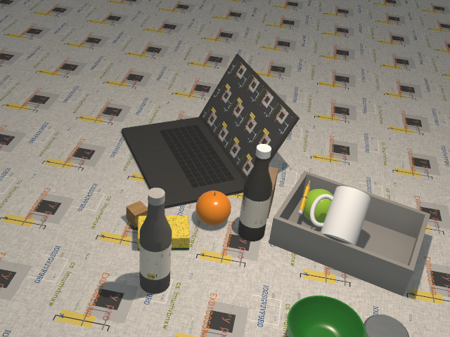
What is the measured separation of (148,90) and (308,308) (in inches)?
36.99

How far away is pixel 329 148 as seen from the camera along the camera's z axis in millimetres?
1582

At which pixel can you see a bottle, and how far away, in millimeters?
[155, 246], 1033 millimeters

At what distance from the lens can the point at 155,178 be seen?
4.546 ft

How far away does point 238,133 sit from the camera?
1474mm

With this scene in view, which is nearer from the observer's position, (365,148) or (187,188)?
(187,188)

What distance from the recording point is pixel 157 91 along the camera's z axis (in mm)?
1759

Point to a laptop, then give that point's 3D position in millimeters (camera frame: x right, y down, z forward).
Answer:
[213, 139], at (-32, -80, 1548)

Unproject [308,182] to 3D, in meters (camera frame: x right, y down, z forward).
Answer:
(0.200, 0.033, 1.358)

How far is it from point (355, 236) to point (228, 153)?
445mm

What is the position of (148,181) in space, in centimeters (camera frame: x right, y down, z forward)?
(-18.5, 3.2, 137.4)

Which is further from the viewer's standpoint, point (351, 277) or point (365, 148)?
point (365, 148)

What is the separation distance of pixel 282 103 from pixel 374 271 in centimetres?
45.4

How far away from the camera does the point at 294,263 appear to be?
121.0 centimetres

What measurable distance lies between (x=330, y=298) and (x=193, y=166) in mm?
523

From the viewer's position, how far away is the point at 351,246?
1.159m

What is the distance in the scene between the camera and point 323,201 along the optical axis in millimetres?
1267

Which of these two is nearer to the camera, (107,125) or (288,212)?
(288,212)

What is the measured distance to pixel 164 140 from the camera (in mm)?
1524
